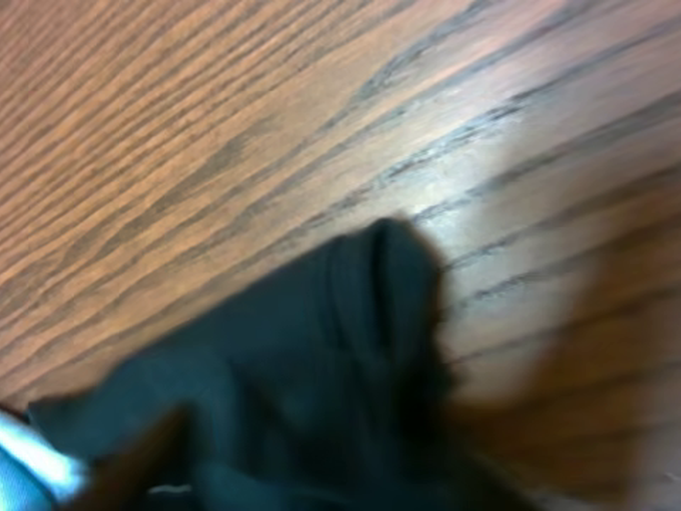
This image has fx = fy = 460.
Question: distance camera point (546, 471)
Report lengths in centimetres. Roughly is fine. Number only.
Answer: 10

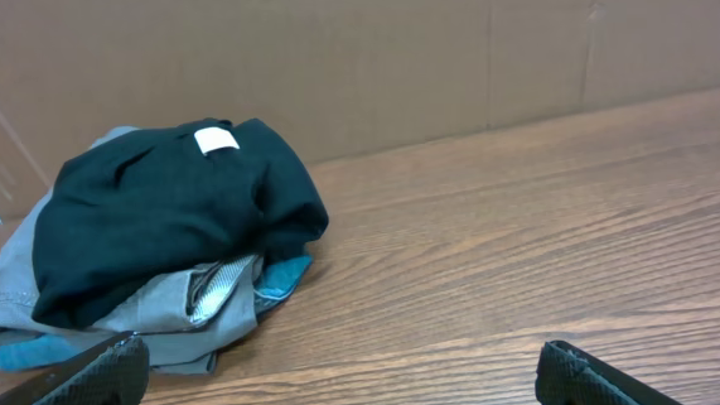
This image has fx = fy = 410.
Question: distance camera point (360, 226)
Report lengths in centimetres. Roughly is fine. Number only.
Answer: 45

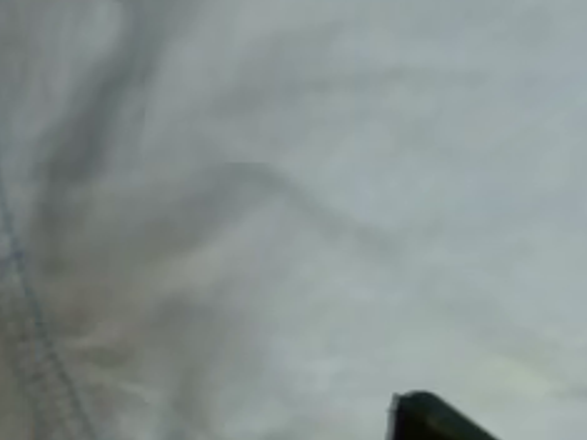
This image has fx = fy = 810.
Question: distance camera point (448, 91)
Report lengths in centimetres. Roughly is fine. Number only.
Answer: 18

